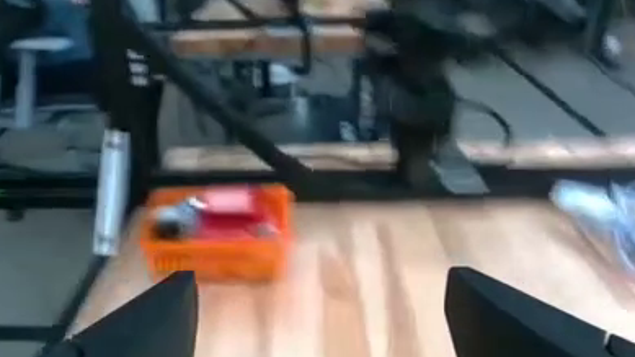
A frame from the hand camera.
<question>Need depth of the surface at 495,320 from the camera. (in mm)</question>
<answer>89 millimeters</answer>
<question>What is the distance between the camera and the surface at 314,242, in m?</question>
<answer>0.614 meters</answer>
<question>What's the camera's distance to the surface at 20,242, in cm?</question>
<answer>63.1 centimeters</answer>
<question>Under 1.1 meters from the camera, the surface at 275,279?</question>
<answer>yes</answer>
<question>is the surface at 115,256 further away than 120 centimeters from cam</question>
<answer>no</answer>
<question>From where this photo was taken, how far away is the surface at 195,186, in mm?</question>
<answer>719 millimeters</answer>
